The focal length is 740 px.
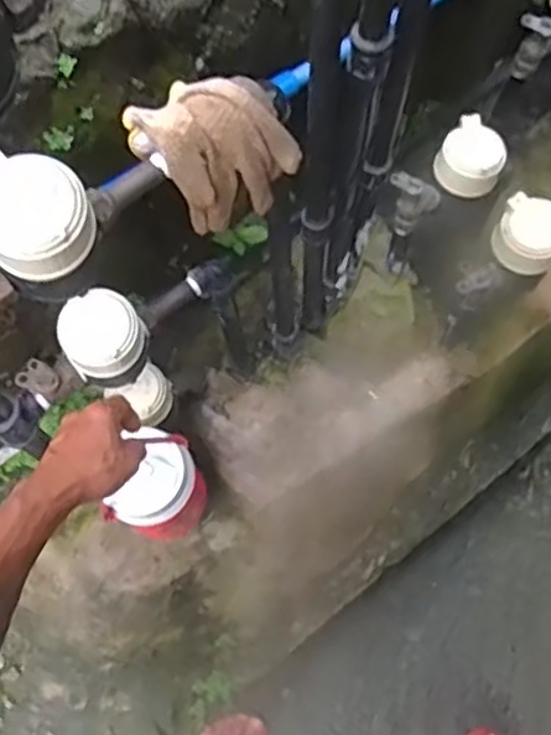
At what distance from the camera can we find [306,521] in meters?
1.137

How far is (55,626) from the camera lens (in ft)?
3.688

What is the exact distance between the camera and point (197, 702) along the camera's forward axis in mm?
1250

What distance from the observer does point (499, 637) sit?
4.489ft

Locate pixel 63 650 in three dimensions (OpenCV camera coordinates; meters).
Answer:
(-0.343, 0.458, 1.151)

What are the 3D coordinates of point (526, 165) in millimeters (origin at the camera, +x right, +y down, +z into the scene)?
(422, -335, 1312)

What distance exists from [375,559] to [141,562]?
1.370 feet

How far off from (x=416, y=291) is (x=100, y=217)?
2.231 ft

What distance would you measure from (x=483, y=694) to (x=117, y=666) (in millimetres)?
675

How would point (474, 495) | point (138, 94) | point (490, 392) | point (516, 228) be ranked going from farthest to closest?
point (474, 495) > point (490, 392) > point (516, 228) > point (138, 94)

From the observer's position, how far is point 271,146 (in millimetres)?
674

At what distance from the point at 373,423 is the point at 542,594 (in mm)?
559

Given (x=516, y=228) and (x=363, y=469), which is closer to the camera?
(x=516, y=228)

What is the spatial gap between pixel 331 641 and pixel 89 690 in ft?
1.376

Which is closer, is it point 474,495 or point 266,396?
point 266,396

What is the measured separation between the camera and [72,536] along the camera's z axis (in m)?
1.088

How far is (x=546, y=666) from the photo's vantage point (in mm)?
1356

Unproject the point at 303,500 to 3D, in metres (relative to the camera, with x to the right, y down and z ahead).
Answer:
(0.042, 0.204, 1.117)

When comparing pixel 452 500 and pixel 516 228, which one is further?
pixel 452 500

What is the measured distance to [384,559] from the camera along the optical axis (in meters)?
1.276

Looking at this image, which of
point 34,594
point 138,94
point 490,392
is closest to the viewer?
point 138,94

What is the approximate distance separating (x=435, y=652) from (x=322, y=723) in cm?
24.6

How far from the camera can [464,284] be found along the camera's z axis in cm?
95.4
